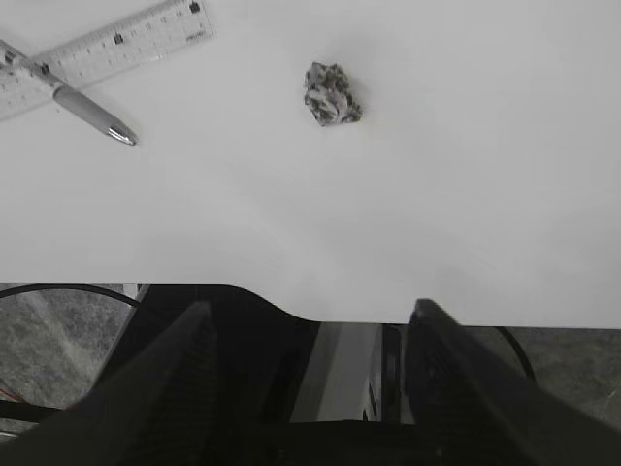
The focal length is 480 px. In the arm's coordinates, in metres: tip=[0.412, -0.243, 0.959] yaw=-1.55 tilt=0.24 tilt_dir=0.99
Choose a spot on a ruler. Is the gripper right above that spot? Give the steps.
Ruler: at (158, 31)
Going straight down, the gripper lands at: (360, 175)
Offset right in the image ≈ -0.122 m
Offset up in the image ≈ 0.082 m
Image right, in the arm's axes = (cos(yaw), sin(yaw)) = (cos(-1.55), sin(-1.55)) = (0.021, -1.000)
Image up, in the arm's axes = (-sin(yaw), cos(yaw)) = (1.000, 0.021)
Move = offset right * image right + offset up * image up = -0.122 * (0.021, -1.000) + 0.082 * (1.000, 0.021) = (0.079, 0.124) m
New position = tip + move = (0.412, -0.243) + (0.079, 0.124) = (0.491, -0.119) m
Distance to move = sqrt(0.079^2 + 0.124^2) = 0.147 m
Lined up (within 0.02 m)? 0.147 >= 0.02, so no
